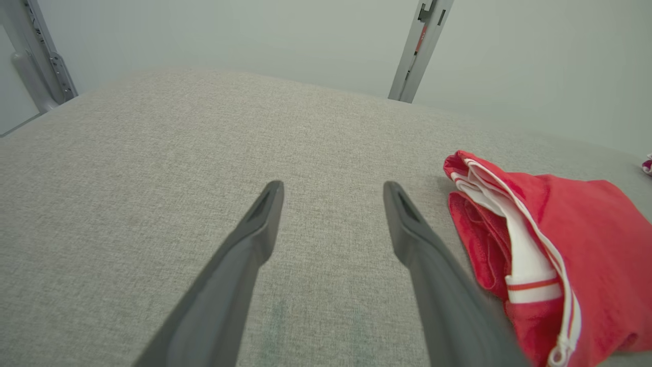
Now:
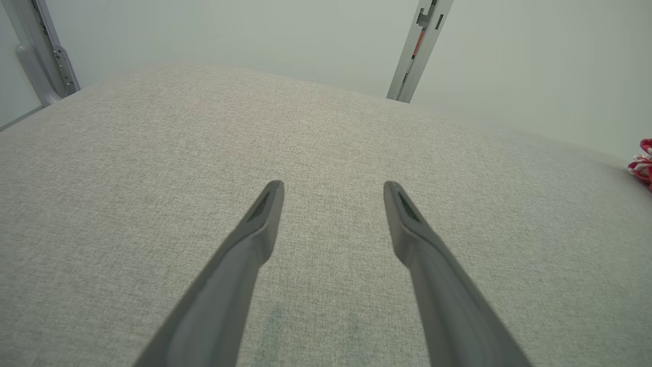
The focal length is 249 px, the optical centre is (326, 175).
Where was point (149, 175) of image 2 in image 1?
[134, 193]
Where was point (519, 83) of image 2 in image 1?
[525, 78]
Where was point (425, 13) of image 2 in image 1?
[426, 9]
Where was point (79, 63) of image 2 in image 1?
[76, 70]
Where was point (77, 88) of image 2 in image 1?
[74, 95]
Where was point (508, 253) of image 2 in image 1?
hidden
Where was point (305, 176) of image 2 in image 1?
[301, 189]
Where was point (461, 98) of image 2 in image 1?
[465, 96]
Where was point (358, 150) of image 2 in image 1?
[358, 158]
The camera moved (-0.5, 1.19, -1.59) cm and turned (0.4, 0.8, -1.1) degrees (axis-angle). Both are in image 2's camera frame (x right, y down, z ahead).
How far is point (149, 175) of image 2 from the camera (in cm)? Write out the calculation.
In image 1: (134, 193)
Lens distortion: small
Without the rotation = (134, 193) rotated by (-0.4, -0.8, 1.1) degrees = (128, 191)
Disparity in x = 128 − 149 = -21 px
Pixels from centre = 128 − 326 = -198 px
Depth = (focal length × move right − pixels from centre × move ahead) / disparity = (249 × (-0.5) − (-198) × (-1.59)) / (-21) = (-124.5 − 314.82) / (-21) = -439.32 / (-21) = 20.9 cm
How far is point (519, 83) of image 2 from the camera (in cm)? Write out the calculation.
In image 1: (525, 78)
Lens distortion: small
Without the rotation = (525, 78) rotated by (-0.4, -0.8, 1.1) degrees = (521, 85)
Disparity in x = 521 − 519 = 2 px, too small to triangulate
Estimated depth ≈ 69.8 cm
